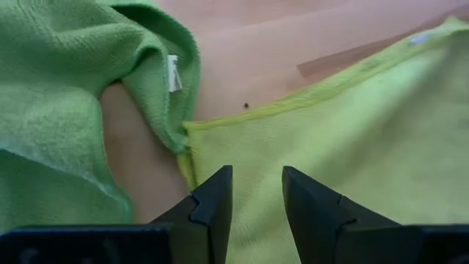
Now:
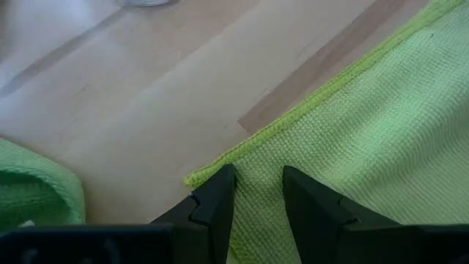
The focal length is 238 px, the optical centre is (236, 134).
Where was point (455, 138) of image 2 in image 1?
[409, 122]
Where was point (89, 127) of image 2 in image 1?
[201, 37]
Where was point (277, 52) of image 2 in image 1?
[322, 42]
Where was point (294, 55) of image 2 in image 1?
[331, 47]
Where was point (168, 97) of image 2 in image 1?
[253, 40]
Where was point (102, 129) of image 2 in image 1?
[209, 40]
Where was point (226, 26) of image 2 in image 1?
[296, 17]
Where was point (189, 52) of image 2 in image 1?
[271, 22]
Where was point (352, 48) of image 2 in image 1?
[364, 57]
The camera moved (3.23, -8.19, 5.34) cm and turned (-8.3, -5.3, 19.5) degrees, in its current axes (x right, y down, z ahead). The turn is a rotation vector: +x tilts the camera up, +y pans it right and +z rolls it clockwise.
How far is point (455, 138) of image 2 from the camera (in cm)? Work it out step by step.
Match in image 1: (409, 122)
Lens distortion: small
With the camera's turn undone = (409, 122) rotated by (8.3, 5.3, -19.5) degrees = (430, 17)
Shift in y = 17 - 138 = -121 px
Pixels from centre = 17 - 134 = -117 px
Depth = (focal length · move down - pixels from centre · move ahead) / shift = (238 · (-8.19) - (-117) · 5.34) / (-121) = (-1949.22 - (-624.78)) / (-121) = -1324.44 / (-121) = 10.9 cm
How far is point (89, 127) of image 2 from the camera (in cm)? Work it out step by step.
Match in image 1: (201, 37)
Lens distortion: small
With the camera's turn undone = (201, 37) rotated by (8.3, 5.3, -19.5) degrees = (183, 12)
Shift in y = 12 - 127 = -115 px
Pixels from centre = 12 - 134 = -122 px
Depth = (focal length · move down - pixels from centre · move ahead) / shift = (238 · (-8.19) - (-122) · 5.34) / (-115) = (-1949.22 - (-651.48)) / (-115) = -1297.74 / (-115) = 11.3 cm
